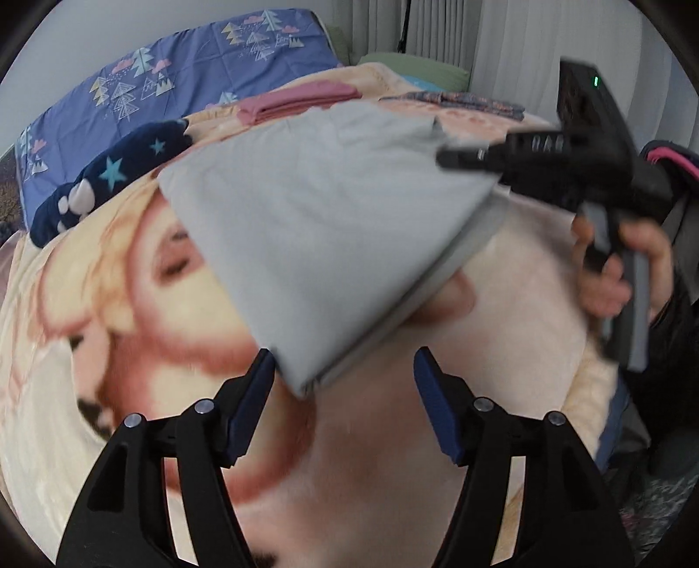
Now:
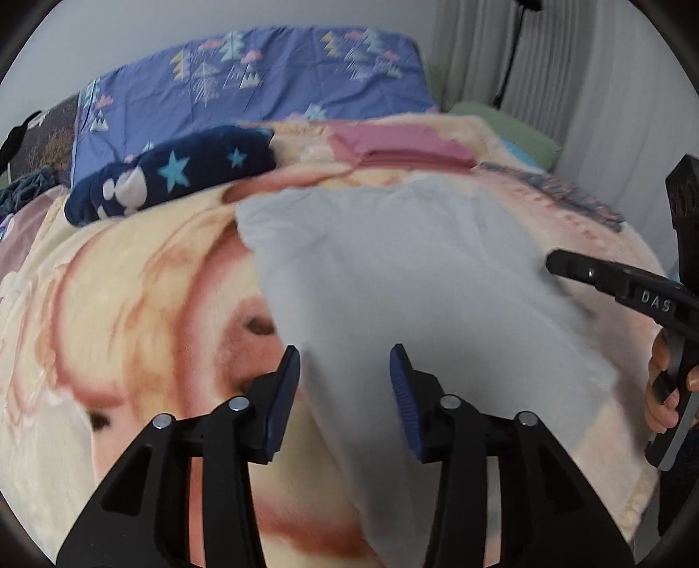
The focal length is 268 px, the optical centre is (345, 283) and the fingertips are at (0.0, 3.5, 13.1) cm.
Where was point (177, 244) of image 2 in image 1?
[122, 214]
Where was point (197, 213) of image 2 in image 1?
[134, 191]
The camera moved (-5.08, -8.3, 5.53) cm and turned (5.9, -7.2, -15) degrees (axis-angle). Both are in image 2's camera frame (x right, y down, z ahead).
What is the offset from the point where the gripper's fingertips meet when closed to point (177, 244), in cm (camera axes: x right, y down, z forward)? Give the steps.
Same point in image 1: (122, 214)
Lens distortion: too large to triangulate
Estimated depth ≈ 20.9 cm
Right of the camera ≈ -15.5 cm
Down from the camera ≈ -3.5 cm
Offset = (right, down, depth) - fingertips = (-15.5, -3.5, 20.9) - (0.0, 3.5, 13.1) = (-15.5, -7.0, 7.8) cm
Between the fingers? no
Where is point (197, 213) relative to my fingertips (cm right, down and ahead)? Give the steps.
Same point in image 1: (134, 191)
Lens distortion: too large to triangulate
Estimated depth ≈ 24.0 cm
Right of the camera ≈ -15.4 cm
Down from the camera ≈ -7.2 cm
Offset = (right, down, depth) - fingertips = (-15.4, -7.2, 24.0) - (0.0, 3.5, 13.1) = (-15.4, -10.7, 10.9) cm
Between the fingers? no
